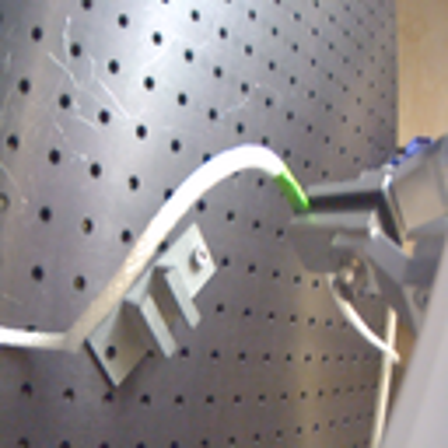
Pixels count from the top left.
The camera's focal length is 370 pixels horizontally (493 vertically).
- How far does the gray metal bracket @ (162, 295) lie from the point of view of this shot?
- 0.220 meters
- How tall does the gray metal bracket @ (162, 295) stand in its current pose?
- 0.029 meters
